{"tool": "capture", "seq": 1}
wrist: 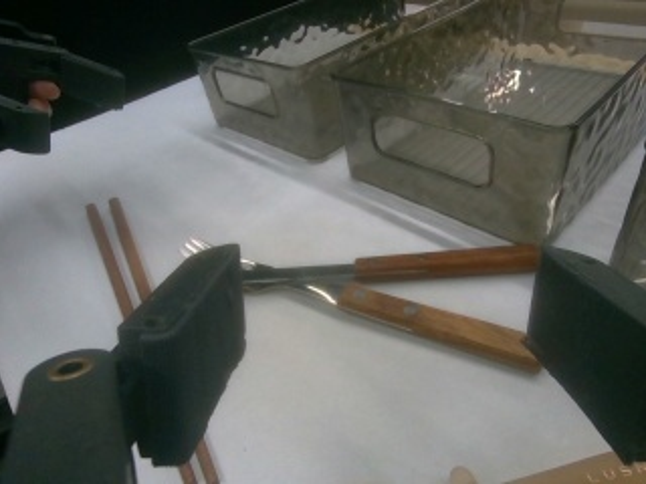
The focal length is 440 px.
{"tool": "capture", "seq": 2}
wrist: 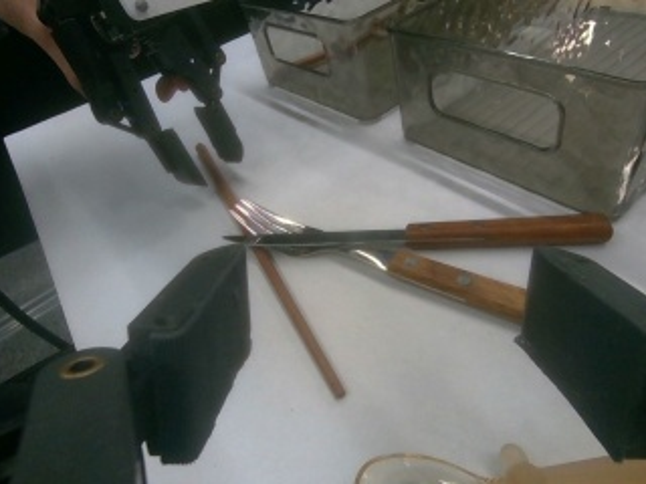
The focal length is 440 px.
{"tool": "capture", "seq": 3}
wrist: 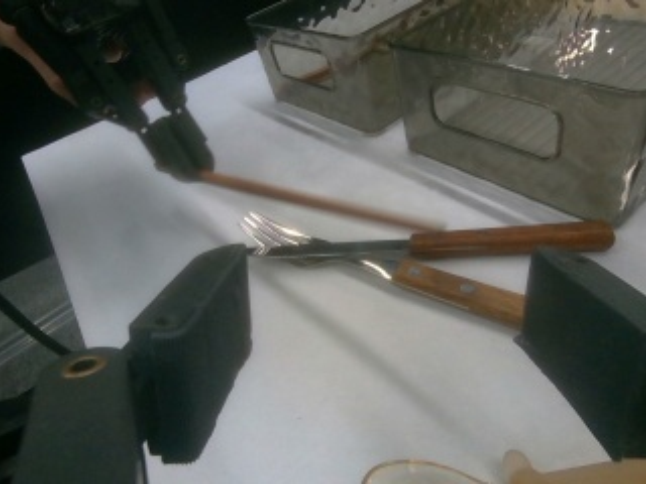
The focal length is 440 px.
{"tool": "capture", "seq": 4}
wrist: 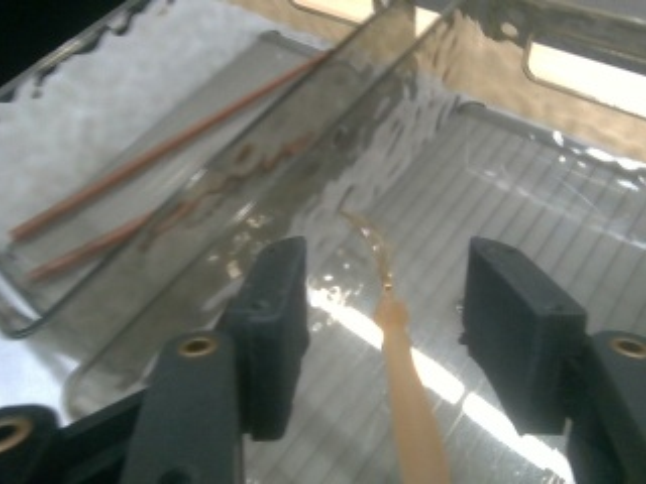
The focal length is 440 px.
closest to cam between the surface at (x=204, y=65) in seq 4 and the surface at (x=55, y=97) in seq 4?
The surface at (x=55, y=97) in seq 4.
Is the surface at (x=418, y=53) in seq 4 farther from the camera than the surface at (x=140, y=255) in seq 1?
Nope.
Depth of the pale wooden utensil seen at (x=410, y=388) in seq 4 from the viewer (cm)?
19.5 cm.
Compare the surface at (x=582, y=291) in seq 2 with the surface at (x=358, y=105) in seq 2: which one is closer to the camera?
The surface at (x=582, y=291) in seq 2.
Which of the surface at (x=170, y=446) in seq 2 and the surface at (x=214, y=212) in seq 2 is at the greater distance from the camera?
The surface at (x=214, y=212) in seq 2.
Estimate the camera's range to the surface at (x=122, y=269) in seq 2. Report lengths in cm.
27.7 cm.
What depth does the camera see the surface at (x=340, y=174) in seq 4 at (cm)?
21.2 cm.
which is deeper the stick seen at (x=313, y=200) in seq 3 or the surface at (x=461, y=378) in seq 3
The stick seen at (x=313, y=200) in seq 3.
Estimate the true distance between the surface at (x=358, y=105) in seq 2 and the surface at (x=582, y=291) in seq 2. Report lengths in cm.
27.6 cm.
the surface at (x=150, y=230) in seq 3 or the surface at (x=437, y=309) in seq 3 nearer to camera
The surface at (x=437, y=309) in seq 3.
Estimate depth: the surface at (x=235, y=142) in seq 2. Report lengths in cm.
30.4 cm.
